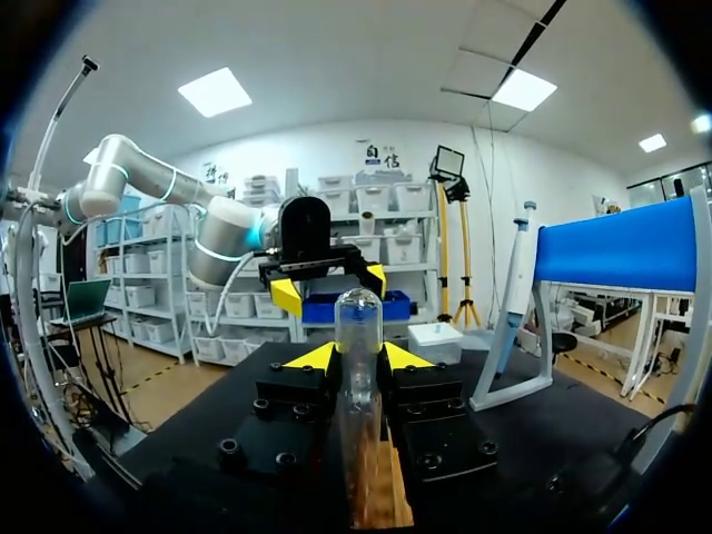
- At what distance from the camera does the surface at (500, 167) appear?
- ~232.5 cm
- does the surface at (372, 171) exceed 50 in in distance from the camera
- yes
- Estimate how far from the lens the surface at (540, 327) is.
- ~28.4 cm
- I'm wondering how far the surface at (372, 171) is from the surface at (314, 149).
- ~70.0 cm
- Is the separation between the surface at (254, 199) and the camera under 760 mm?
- no
